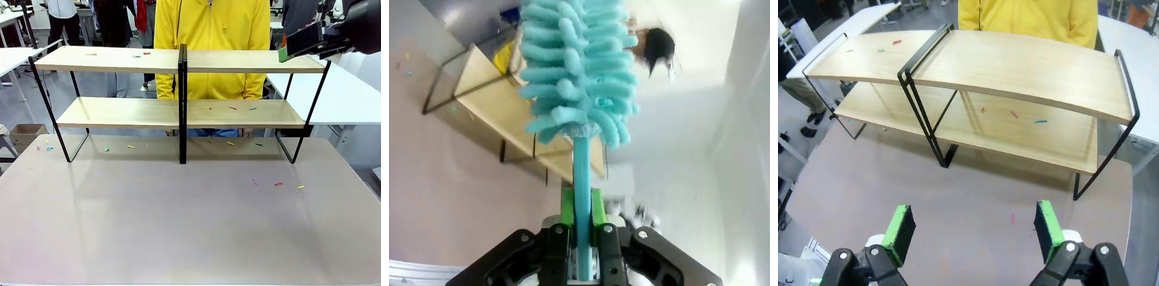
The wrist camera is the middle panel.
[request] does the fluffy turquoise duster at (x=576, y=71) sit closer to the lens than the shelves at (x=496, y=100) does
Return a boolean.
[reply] True
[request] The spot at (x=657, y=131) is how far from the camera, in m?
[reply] Depth: 2.884 metres.
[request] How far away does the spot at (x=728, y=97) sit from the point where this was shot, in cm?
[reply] It's about 216.7 centimetres away.
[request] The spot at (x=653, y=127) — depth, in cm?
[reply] About 282.4 centimetres.
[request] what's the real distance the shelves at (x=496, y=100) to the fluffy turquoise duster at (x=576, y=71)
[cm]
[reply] Somewhere around 60.5 centimetres.
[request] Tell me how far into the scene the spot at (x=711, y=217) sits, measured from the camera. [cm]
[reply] The depth is 290.7 centimetres.
